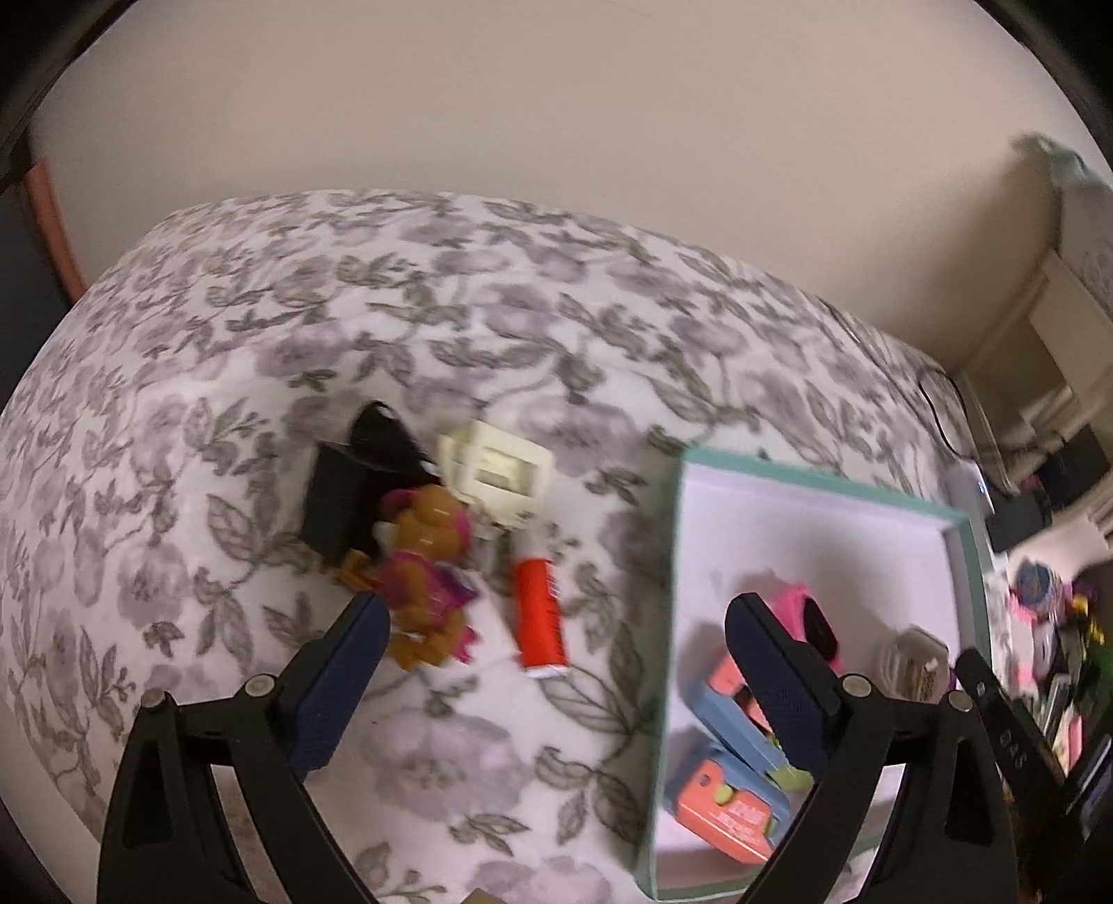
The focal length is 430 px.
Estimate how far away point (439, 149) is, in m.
0.366
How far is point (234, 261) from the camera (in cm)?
31.7
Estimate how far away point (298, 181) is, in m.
0.400
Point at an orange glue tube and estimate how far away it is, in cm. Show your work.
Location: (535, 585)
Edges: (516, 604), (558, 598)
Apparent size = √((558 − 516)² + (604 − 598)²) = 42 px
Real size ≈ 1.9 cm
Depth = focal length × real size / apparent size = 430 × 1.9 / 42 = 19.5 cm
